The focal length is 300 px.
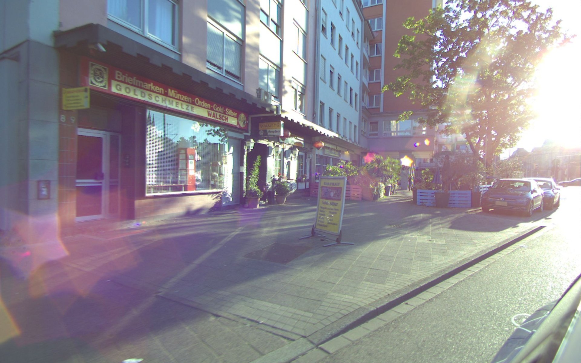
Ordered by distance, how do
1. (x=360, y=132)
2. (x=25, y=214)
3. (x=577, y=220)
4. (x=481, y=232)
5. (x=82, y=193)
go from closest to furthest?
1. (x=25, y=214)
2. (x=82, y=193)
3. (x=481, y=232)
4. (x=577, y=220)
5. (x=360, y=132)

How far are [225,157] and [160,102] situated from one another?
3265mm

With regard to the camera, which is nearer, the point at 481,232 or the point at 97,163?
the point at 97,163

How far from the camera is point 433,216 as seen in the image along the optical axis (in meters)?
10.8

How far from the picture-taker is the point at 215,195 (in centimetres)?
1024

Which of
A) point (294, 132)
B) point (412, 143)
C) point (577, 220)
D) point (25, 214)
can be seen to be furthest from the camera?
point (412, 143)

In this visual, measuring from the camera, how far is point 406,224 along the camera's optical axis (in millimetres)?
9360

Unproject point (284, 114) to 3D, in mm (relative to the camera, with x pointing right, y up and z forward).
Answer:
(-92, 2405, 11888)

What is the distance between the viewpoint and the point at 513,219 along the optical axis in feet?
33.2

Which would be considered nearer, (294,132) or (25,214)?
(25,214)

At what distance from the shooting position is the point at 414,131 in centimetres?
3203

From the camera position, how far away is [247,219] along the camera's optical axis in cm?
887

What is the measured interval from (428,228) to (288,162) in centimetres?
817

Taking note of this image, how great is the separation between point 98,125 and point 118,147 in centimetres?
135

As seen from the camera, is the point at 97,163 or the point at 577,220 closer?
the point at 97,163

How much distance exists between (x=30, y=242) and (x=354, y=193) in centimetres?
1438

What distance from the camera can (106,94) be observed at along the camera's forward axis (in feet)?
21.7

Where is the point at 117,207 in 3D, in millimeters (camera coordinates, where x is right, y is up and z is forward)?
(-4389, -720, 7777)

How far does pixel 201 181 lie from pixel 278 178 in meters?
3.53

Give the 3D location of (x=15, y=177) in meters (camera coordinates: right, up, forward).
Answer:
(-5.17, 0.02, 5.73)

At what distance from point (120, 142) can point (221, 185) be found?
373 centimetres

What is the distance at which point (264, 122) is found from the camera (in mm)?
12314

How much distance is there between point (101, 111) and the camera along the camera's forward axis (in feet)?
27.0
